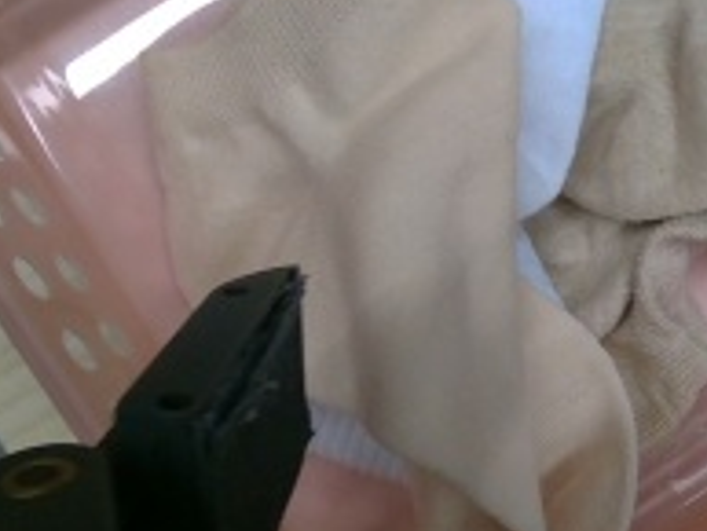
1. Between the spot at (390, 247) and the spot at (126, 324), which is at greater depth?
The spot at (126, 324).
2. What is the distance between the camera and the spot at (163, 75) (inches)?
Approximately 6.5 in.
3. How far from the camera would you say the spot at (536, 104) is (inches)?
Approximately 6.0 in.
4. Say the depth of the spot at (478, 159). [inches]
Approximately 5.4 in.
5. how far the spot at (478, 159) from the spot at (536, 104)
[inches]
Approximately 1.0 in.
6. Between the spot at (9, 67) and the spot at (423, 75), what's closest to the camera?
The spot at (423, 75).
